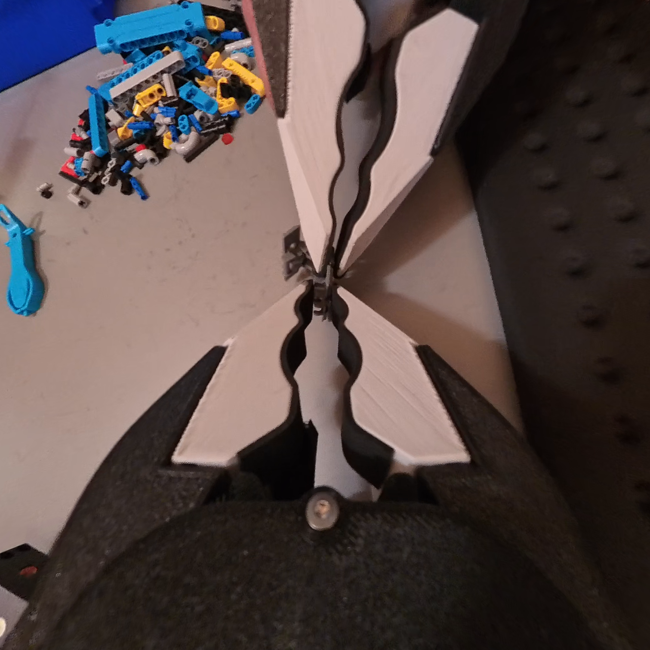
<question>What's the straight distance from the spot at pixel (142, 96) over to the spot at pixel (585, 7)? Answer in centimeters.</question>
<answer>29.8cm</answer>
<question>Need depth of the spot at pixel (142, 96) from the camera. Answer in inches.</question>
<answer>9.4in</answer>
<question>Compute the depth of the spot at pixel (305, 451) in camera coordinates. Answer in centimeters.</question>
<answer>15.7cm</answer>
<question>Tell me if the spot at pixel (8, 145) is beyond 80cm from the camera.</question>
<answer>no</answer>
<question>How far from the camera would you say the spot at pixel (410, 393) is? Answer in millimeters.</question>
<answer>79mm</answer>
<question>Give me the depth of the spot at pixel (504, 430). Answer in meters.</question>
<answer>0.070m</answer>
